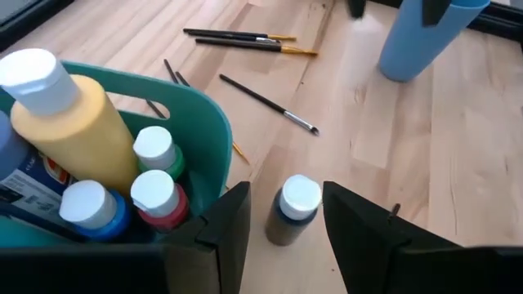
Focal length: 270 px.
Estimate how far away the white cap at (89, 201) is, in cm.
15.5
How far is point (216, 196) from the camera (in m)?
0.260
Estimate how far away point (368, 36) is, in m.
0.435
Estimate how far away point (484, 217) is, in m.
0.288
